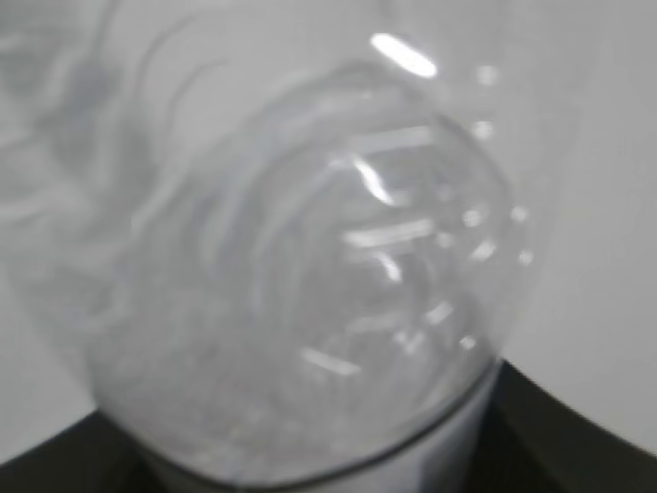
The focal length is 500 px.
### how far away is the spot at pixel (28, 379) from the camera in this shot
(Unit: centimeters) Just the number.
24.0

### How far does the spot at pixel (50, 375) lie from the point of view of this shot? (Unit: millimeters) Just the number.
250

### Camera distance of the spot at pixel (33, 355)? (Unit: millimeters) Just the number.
244

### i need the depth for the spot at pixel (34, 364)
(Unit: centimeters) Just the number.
24.4

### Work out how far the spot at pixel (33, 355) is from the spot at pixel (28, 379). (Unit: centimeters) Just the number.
1.1

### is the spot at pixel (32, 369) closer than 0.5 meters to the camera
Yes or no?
yes

